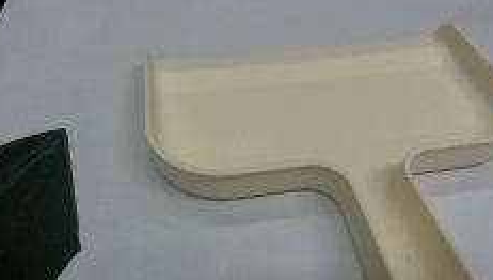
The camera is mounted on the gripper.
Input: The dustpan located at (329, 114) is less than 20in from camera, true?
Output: Yes
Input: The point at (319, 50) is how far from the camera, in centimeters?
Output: Close to 26.3cm.
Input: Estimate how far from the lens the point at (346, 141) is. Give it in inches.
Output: 8.5in from the camera.
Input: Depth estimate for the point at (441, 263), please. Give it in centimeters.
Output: That's 16.2cm.
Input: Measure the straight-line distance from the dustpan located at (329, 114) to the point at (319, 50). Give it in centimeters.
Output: approx 5.1cm
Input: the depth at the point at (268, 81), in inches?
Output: Approximately 9.7in.
